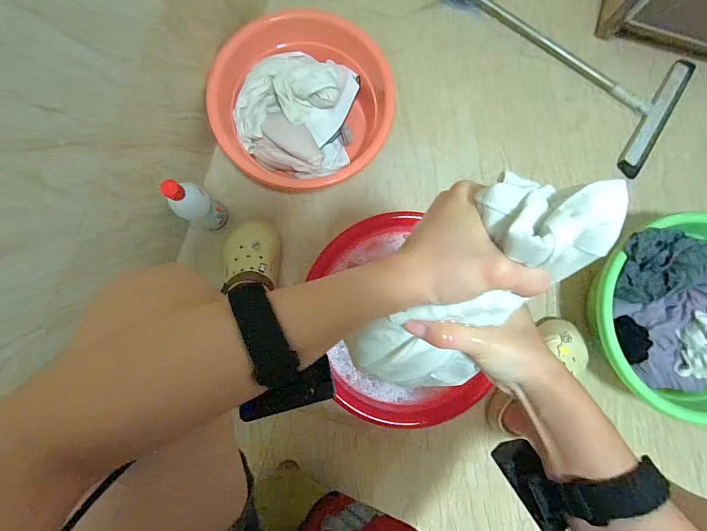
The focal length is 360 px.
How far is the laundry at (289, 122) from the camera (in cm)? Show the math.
Opposite edges: (233, 112), (350, 112)
Real size ≈ 23.1 cm
Size in pixels = 350 - 233 = 117 px
Depth = focal length · real size / size in pixels = 360 · 23.1 / 117 = 71.1 cm
